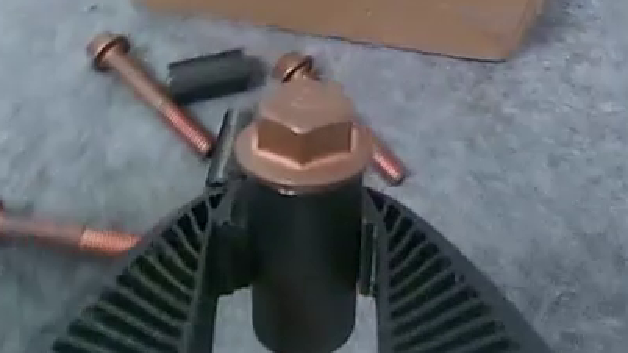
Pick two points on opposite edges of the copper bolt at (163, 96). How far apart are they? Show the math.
Physical size ~ 7.1 cm
Edges: (94, 39), (214, 139)
Size in the image = sqrt((214 - 94)**2 + (139 - 39)**2) = 156 px
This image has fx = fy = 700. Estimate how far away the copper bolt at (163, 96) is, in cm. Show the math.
Distance = focal length * physical size / size in the image = 700 * 7.1 / 156 = 31.9 cm
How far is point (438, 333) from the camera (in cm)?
9.3
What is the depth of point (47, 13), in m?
0.340
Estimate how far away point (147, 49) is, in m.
0.333
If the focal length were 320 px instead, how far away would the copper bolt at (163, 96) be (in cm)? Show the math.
Distance = focal length * physical size / size in the image = 320 * 7.1 / 156 = 14.6 cm
